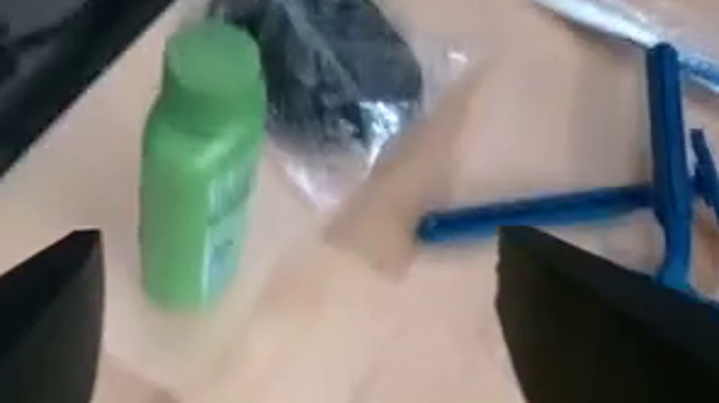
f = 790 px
(1) Find out if point x=214, y=292 is farther than 20 in from the camera
Solution: No
(2) Range to point x=562, y=350? Answer in a sentence.
Solution: It's 3.7 in away.
(3) whats closer to the camera point x=188, y=180 or point x=688, y=290
Answer in a sentence.
Solution: I'd say point x=188, y=180.
(4) depth of point x=10, y=316
Tell me briefly.
Solution: 2.9 in, roughly.
(5) Give me the range from the camera to point x=652, y=243. Tell me briefly.
Solution: Maybe 11.6 in.
(6) Is the camera more than 7 in away from point x=545, y=122?
Solution: Yes
